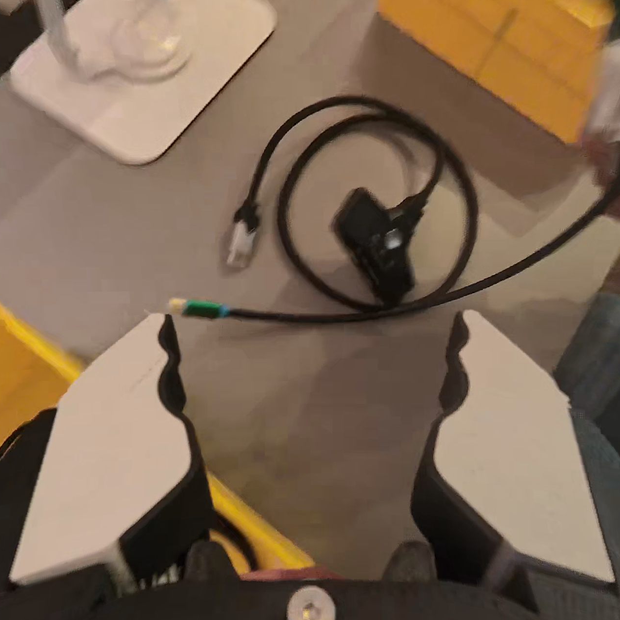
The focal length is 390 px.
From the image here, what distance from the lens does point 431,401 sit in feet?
1.078

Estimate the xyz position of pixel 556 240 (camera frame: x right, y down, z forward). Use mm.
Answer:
(169, -45, 272)

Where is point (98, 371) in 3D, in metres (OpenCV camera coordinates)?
(-0.051, 0.016, 0.095)

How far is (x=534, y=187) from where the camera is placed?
1.314 ft

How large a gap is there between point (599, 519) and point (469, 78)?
48.0 centimetres

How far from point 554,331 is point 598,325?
85 millimetres

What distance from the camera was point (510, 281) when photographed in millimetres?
368

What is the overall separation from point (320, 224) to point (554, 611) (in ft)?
1.129

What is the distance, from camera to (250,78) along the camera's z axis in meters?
0.414

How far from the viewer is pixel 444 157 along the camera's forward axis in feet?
1.324

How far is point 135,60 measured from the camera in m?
0.395

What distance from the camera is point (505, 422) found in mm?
79

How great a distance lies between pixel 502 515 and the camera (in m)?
0.061

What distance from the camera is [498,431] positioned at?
0.077 m

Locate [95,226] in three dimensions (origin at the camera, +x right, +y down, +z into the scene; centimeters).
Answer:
(-18.8, -7.0, 35.5)
